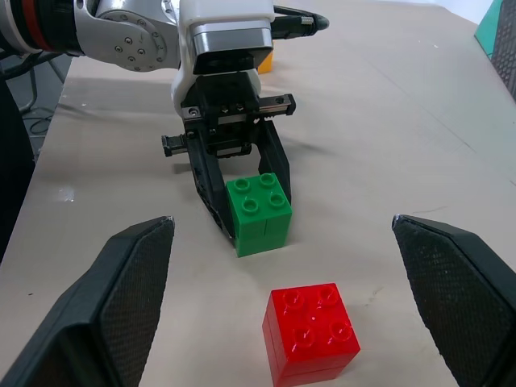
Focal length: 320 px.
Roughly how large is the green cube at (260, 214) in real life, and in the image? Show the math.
Actual size ≈ 4.5 cm
Opposite edges: (253, 177), (267, 250)
Size in the image = √((267 - 253)² + (250 - 177)²) = 74 px
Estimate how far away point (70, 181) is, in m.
0.221
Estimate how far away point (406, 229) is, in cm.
9.3
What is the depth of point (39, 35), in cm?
22.5
